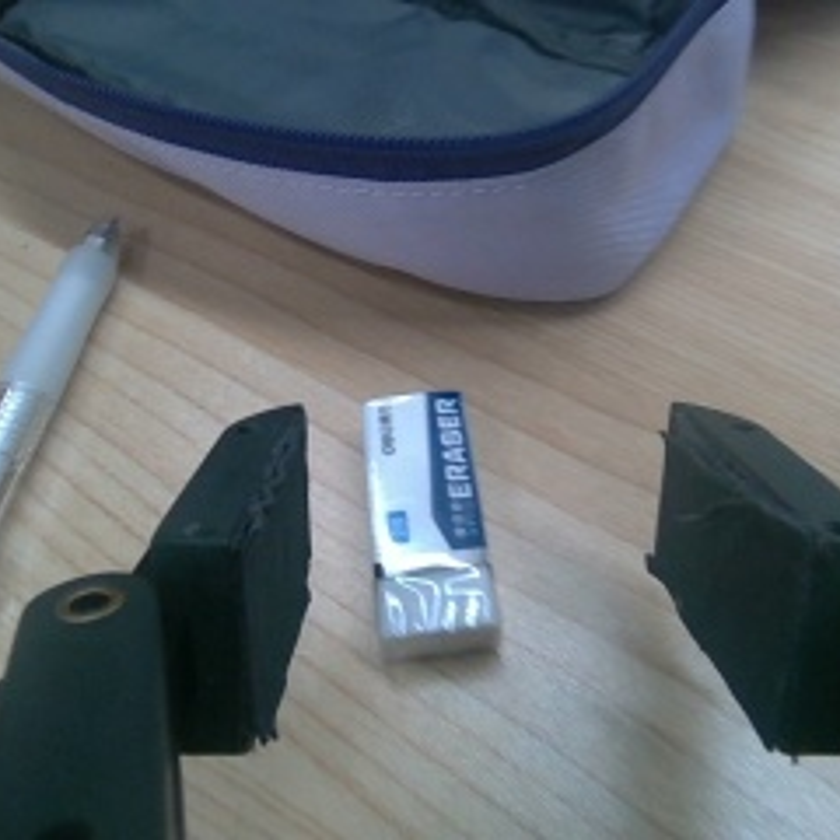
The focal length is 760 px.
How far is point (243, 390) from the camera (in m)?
0.151
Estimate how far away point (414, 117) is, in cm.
18.7
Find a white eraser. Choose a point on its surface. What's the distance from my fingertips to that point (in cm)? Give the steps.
Where the fingertips would meet: pixel (482, 463), depth ≈ 11.2 cm
White eraser: pixel (435, 526), depth ≈ 11.7 cm
Ahead = object depth − fingertip depth = 11.7 − 11.2 = 0.5 cm
Right of the fingertips ≈ -0.7 cm
Down from the fingertips ≈ 1.0 cm
Distance = √(ahead² + right² + down²) = √(0.5² + (-0.7)² + 1.0²) = 1.3 cm
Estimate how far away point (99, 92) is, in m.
0.152
